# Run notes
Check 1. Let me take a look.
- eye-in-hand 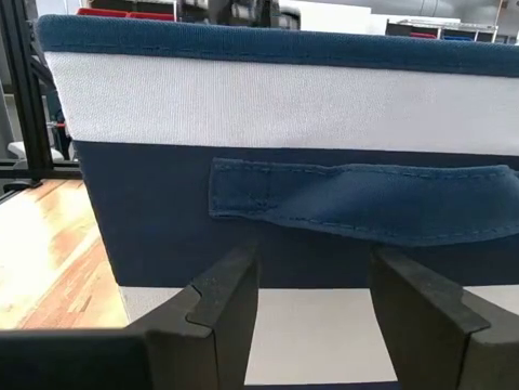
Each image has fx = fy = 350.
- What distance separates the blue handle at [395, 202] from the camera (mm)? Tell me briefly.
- That's 106 millimetres.
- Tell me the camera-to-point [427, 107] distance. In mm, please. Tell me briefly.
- Depth: 97 millimetres.
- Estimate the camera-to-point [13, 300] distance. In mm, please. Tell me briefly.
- 384 millimetres, roughly.
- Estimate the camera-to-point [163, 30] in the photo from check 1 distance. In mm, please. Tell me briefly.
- The camera is 89 millimetres from point [163, 30] in the photo from check 1.
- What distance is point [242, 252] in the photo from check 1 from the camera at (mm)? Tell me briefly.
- 94 millimetres from the camera.
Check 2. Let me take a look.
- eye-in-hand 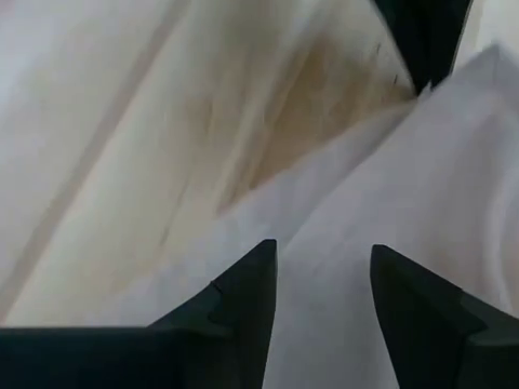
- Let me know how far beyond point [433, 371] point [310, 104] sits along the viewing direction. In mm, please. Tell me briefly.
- Looks like 80 millimetres.
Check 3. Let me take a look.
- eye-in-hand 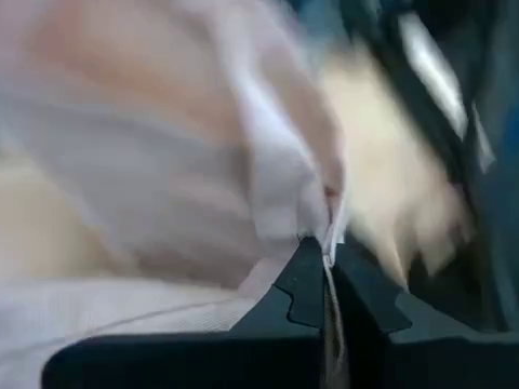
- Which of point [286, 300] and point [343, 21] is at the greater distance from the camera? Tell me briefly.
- The more distant is point [343, 21].
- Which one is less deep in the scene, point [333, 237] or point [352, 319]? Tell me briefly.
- That would be point [352, 319].
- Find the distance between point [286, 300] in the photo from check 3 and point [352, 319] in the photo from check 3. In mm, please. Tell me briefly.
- Approximately 16 millimetres.
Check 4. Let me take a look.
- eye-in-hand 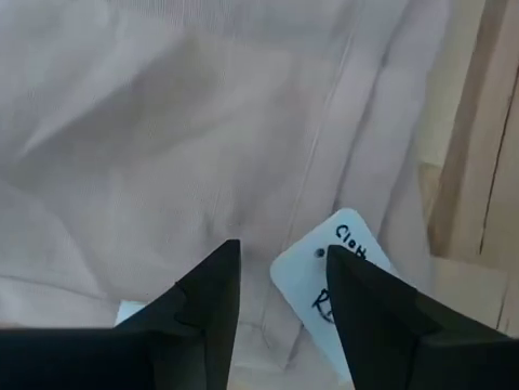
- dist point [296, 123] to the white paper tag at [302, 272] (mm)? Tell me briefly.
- About 53 millimetres.
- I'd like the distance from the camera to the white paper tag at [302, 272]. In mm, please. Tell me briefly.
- Looks like 123 millimetres.
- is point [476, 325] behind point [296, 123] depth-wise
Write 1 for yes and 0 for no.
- 0
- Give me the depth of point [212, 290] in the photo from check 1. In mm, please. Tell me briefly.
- The depth is 72 millimetres.
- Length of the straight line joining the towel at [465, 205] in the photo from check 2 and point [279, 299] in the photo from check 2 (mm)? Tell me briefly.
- Somewhere around 81 millimetres.
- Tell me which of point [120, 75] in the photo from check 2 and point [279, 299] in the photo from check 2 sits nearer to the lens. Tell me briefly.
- point [279, 299] in the photo from check 2
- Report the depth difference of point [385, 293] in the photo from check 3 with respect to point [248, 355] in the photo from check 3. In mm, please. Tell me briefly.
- 35 millimetres behind.
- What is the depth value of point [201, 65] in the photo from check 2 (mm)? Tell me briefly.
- 150 millimetres or so.
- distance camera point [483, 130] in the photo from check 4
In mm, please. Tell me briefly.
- About 128 millimetres.
